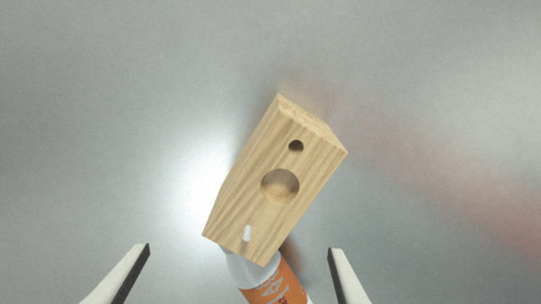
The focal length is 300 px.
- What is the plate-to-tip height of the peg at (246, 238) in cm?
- 1 cm.
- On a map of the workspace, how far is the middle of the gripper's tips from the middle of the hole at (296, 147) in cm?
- 3 cm.
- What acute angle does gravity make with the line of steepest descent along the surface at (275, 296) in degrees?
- 69°.
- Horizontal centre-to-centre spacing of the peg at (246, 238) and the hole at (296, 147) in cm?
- 6 cm.
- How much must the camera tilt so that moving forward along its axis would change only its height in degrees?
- 18°.
